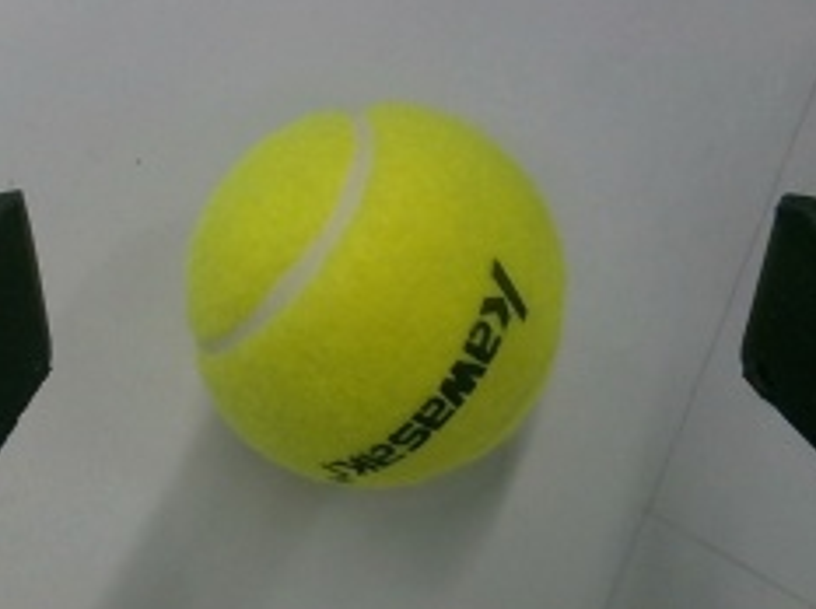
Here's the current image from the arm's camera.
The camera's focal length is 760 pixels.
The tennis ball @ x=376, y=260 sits 10.5cm from the camera.
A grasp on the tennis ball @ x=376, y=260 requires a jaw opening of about 5.8cm.
